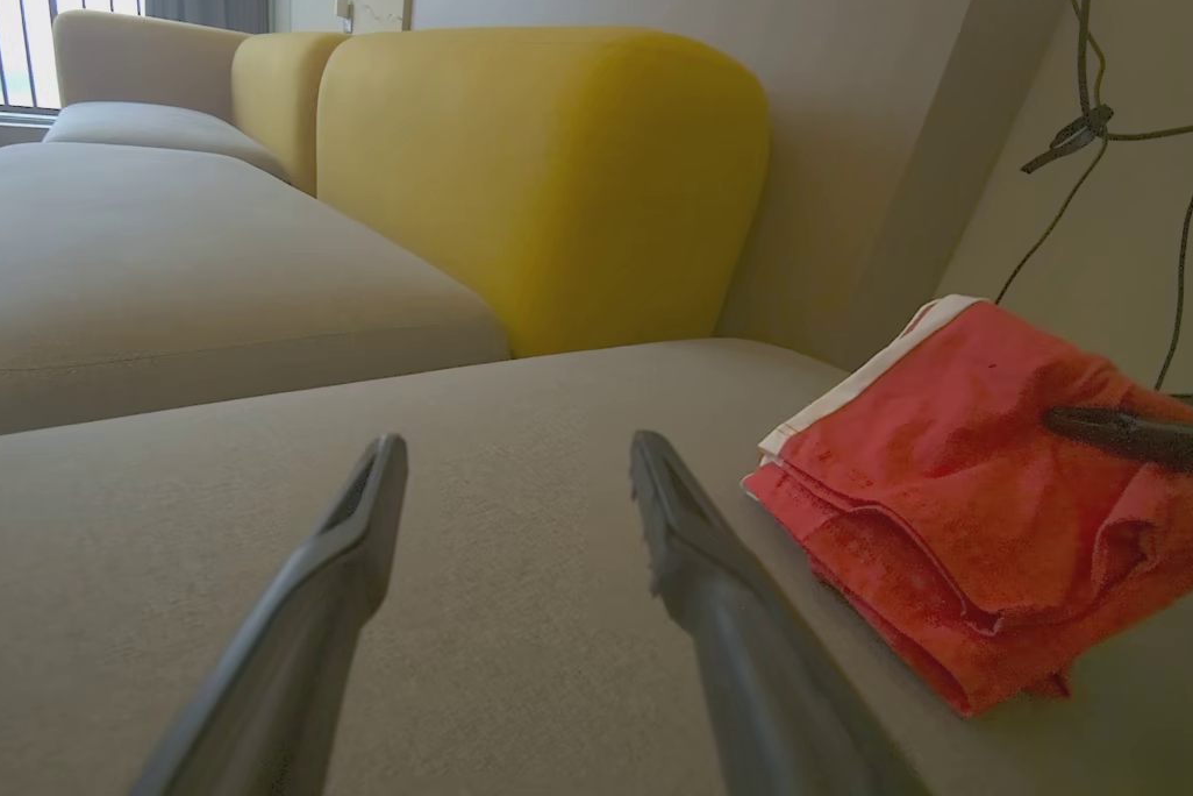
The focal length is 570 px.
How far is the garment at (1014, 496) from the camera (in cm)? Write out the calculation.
Physical size ≈ 16.3 cm
Opposite edges: (889, 346), (1124, 628)
Apparent size = sqrt((1124 - 889)^2 + (628 - 346)^2) = 367 px
Distance from the camera = focal length * physical size / apparent size = 570 * 16.3 / 367 = 25.3 cm
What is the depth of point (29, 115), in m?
2.817
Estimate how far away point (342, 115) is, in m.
1.269
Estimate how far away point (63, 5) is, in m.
2.701
